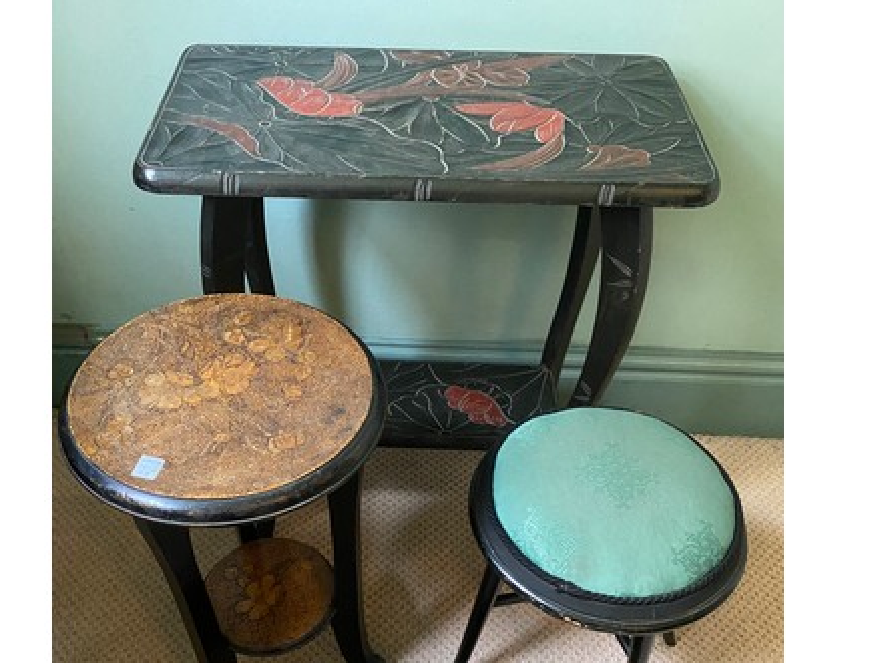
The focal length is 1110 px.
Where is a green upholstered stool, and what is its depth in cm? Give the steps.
Pixel: (607, 529)
Endpoints: (471, 493), (744, 565)
Size in the image = √((744 - 471)² + (565 - 493)²) = 282 px
Real size ≈ 29.8 cm
Distance = focal length · real size / size in the image = 1110 · 29.8 / 282 = 117.3 cm
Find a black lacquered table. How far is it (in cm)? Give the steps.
Pixel: (447, 159)
Endpoints: (149, 127), (712, 199)
Size in the image = √((712 - 149)² + (199 - 127)²) = 568 px
Real size ≈ 63.2 cm
Distance = focal length · real size / size in the image = 1110 · 63.2 / 568 = 123.5 cm
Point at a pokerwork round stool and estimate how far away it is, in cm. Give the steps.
Pixel: (236, 467)
Endpoints: (191, 302), (284, 647)
Size in the image = √((284 - 191)² + (647 - 302)²) = 357 px
Real size ≈ 35.7 cm
Distance = focal length · real size / size in the image = 1110 · 35.7 / 357 = 111.0 cm
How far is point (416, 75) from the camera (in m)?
1.292
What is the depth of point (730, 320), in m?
1.639
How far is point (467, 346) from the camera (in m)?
1.687
